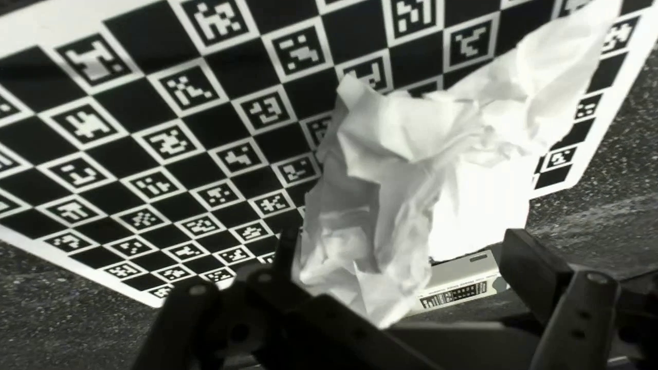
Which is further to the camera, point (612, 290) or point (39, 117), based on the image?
point (39, 117)

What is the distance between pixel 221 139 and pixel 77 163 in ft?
0.21

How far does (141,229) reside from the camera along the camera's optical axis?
217 mm

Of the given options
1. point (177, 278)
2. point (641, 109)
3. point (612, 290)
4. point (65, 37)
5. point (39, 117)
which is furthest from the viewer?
point (177, 278)

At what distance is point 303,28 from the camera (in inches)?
5.31

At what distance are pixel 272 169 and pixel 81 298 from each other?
195mm

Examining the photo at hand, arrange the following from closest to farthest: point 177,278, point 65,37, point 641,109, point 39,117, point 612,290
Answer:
point 612,290 → point 65,37 → point 39,117 → point 641,109 → point 177,278

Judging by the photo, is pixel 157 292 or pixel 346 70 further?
pixel 157 292

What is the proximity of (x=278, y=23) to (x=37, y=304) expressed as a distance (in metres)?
0.28

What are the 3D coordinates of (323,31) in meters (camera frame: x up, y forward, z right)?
(0.057, 0.137, -0.002)

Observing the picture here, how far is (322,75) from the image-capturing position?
0.15 m

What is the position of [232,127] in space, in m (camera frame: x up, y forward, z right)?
(0.026, 0.167, -0.043)

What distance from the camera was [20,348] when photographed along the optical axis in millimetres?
335

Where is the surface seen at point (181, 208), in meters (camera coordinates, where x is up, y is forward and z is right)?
(-0.012, 0.208, -0.082)

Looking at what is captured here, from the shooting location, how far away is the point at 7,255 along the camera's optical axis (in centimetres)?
21.3

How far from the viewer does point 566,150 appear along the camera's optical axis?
23.6 cm

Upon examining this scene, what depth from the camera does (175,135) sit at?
0.16 meters

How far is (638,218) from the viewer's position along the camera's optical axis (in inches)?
13.79

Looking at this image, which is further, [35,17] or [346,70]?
[346,70]

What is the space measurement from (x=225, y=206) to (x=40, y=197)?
8.6 cm

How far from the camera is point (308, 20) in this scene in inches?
5.22

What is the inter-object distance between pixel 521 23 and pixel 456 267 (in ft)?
0.75

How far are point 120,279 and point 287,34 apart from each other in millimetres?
217
